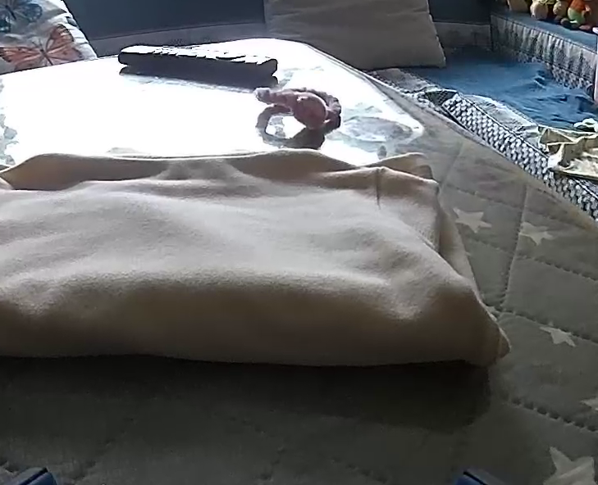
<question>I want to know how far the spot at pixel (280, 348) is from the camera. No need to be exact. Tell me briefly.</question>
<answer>8 inches or so.</answer>
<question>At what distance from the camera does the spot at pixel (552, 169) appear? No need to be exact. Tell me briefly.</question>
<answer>51 inches from the camera.</answer>
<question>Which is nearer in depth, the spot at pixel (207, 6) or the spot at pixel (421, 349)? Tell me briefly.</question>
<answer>The spot at pixel (421, 349) is the nearer one.</answer>
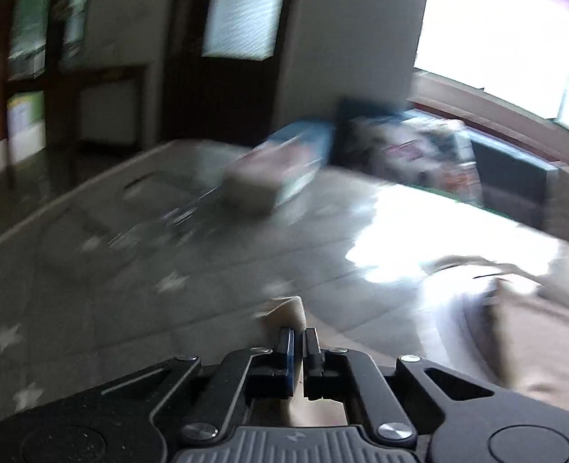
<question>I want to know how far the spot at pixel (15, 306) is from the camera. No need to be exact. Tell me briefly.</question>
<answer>8 inches or so.</answer>
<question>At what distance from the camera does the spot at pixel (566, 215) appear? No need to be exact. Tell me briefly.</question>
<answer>59 inches from the camera.</answer>
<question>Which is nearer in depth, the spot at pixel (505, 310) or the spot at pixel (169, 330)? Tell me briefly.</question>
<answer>The spot at pixel (169, 330) is the nearer one.</answer>
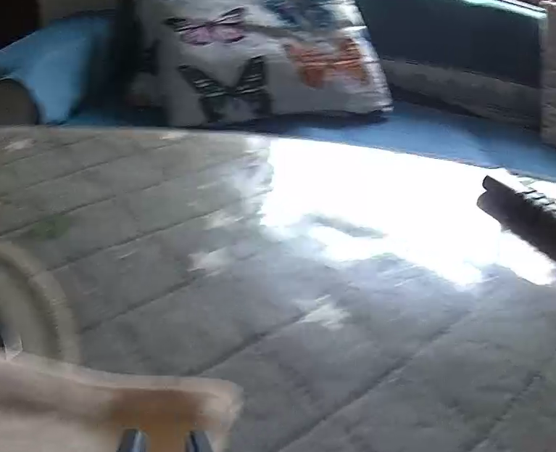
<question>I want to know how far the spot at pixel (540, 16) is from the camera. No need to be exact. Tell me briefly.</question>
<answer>61 inches or so.</answer>
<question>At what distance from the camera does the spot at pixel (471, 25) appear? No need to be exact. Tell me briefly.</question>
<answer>62 inches from the camera.</answer>
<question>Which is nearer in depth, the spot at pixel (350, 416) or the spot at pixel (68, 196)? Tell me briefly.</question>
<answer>The spot at pixel (350, 416) is the nearer one.</answer>
